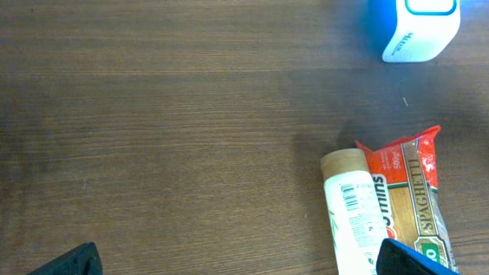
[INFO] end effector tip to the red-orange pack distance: 26.2 cm
